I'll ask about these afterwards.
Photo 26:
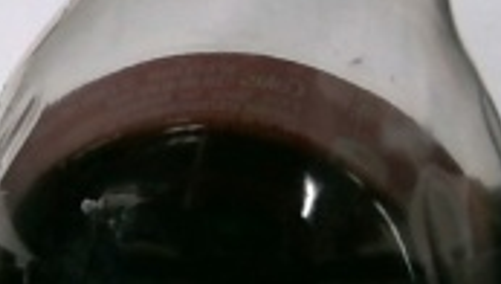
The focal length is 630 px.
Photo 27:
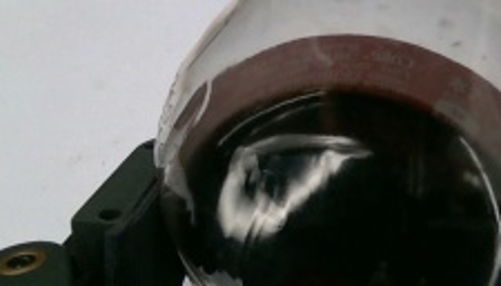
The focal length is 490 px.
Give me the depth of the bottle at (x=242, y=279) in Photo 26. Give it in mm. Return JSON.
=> {"result_mm": 65}
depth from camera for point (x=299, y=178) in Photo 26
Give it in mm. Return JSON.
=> {"result_mm": 67}
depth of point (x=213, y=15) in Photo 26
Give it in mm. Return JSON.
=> {"result_mm": 67}
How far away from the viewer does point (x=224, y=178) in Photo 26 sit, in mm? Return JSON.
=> {"result_mm": 66}
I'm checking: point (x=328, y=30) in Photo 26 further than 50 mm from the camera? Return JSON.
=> {"result": true}
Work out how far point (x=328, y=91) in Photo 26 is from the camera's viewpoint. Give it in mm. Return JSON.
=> {"result_mm": 68}
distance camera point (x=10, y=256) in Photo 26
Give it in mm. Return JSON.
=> {"result_mm": 73}
